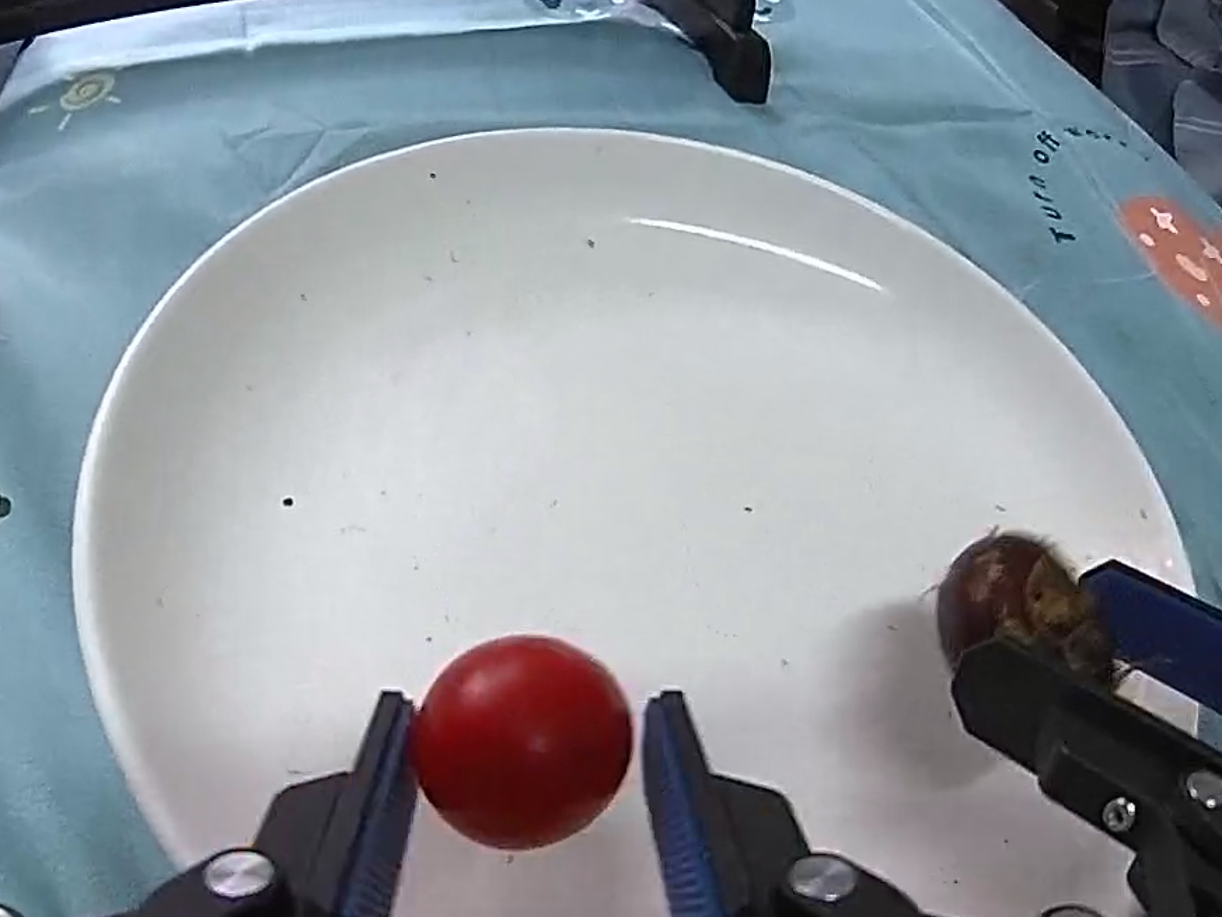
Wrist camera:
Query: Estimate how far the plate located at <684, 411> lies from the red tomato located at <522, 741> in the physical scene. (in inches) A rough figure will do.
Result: 5 inches
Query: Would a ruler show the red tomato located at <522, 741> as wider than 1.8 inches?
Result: No
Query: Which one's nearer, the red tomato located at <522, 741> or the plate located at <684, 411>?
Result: The red tomato
